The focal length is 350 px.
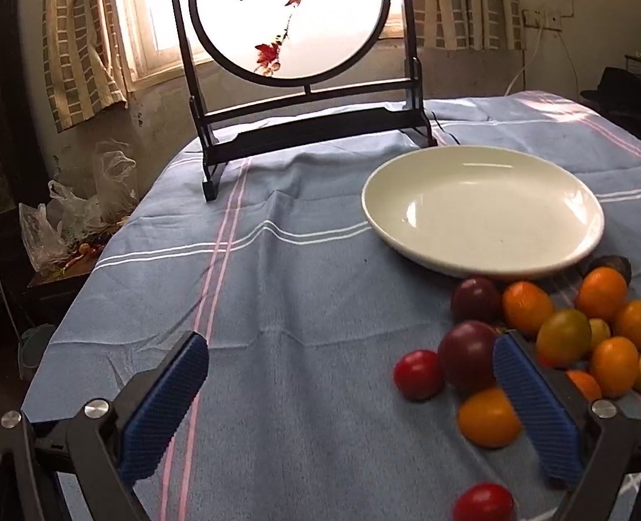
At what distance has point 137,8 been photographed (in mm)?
949

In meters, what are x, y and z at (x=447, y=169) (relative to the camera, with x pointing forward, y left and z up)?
(0.412, -0.159, 0.114)

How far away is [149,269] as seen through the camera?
35.7 centimetres

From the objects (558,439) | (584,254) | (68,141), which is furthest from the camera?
(68,141)

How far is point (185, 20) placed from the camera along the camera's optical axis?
15.31 inches

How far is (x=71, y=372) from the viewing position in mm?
248

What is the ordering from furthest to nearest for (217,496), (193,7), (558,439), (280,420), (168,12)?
(168,12) > (193,7) > (280,420) > (217,496) > (558,439)

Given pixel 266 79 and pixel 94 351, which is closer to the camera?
pixel 94 351

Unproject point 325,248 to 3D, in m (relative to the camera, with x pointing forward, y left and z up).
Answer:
(0.349, -0.004, 0.012)

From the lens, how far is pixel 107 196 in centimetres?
105.1

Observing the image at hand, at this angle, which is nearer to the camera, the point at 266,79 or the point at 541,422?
the point at 541,422

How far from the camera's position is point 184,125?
1174 millimetres

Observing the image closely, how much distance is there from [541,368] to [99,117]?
150.2 centimetres

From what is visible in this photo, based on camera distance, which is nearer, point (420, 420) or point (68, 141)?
point (420, 420)

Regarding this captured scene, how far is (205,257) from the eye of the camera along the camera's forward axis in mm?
364

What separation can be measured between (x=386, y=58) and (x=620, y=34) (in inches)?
44.31

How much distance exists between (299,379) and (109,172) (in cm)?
111.5

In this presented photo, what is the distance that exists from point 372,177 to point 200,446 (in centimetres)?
31.1

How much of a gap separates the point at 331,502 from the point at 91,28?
132.2cm

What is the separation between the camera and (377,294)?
284mm

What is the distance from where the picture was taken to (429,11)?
851 millimetres

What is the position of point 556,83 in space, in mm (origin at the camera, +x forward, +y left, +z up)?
(1043, -936, 701)

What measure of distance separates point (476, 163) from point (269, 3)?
36.7cm
